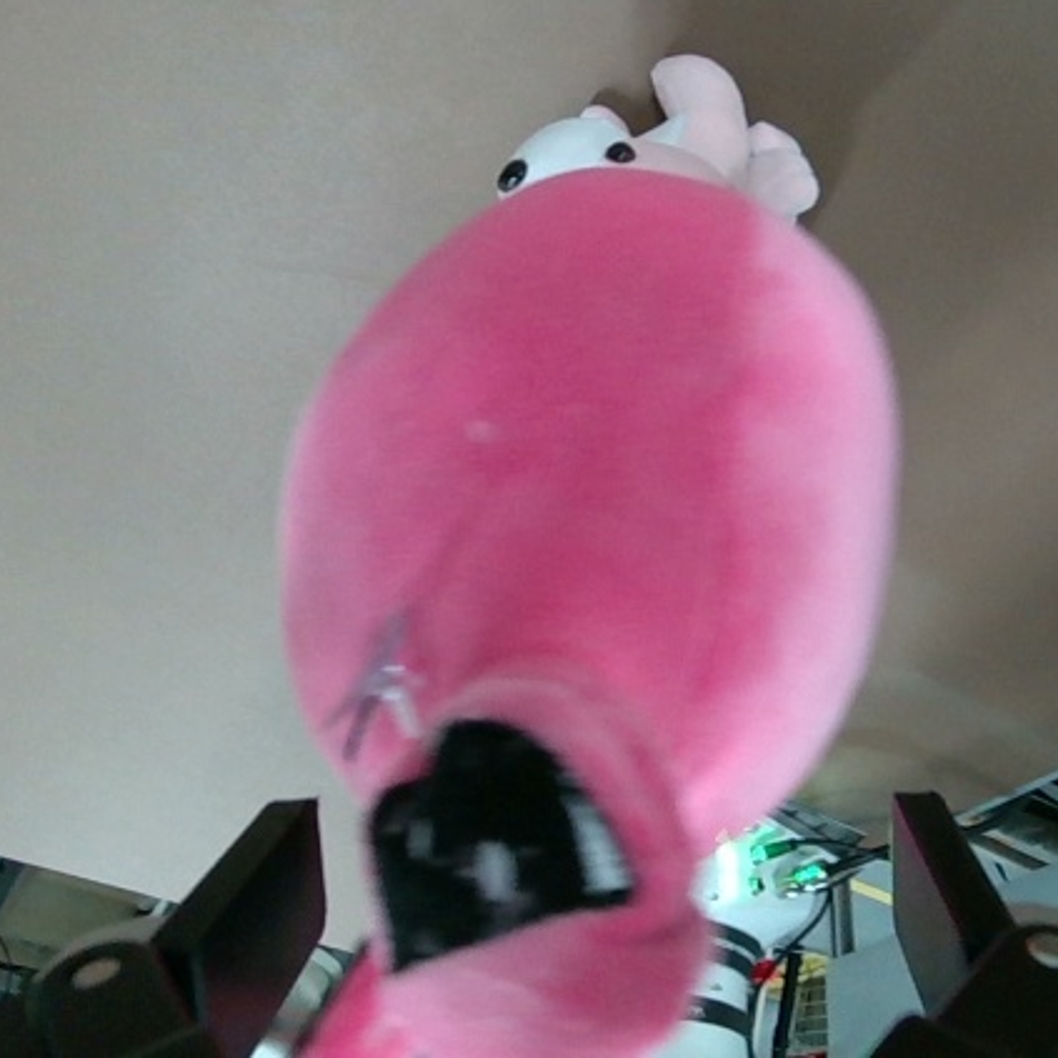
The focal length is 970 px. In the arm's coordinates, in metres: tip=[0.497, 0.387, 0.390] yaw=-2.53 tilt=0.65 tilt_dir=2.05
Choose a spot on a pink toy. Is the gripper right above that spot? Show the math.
Pink toy: at (591, 496)
Spot straight below the gripper: (720, 7)
Gap right in the picture ≈ -0.009 m
Gap up in the picture ≈ 0.024 m (as if seen from straight overhead; perspective puts the point's pixel below the landing spot)
Picture right, in the arm's axes = (cos(yaw), sin(yaw)) = (cos(-2.53), sin(-2.53)) = (-0.819, -0.574)
Picture up, in the arm's axes = (-sin(yaw), cos(yaw)) = (0.574, -0.819)
Move = gap right × picture right + gap up × picture up = -0.009 × (-0.819, -0.574) + 0.024 × (0.574, -0.819) = (0.021, -0.014) m
Target = tip + move = (0.497, 0.387) + (0.021, -0.014) = (0.518, 0.373) m
Length of the move = √(0.021² + (-0.014)²) = 0.025 m
Lined up (within 0.02 m)? 0.025 ≥ 0.02, so no
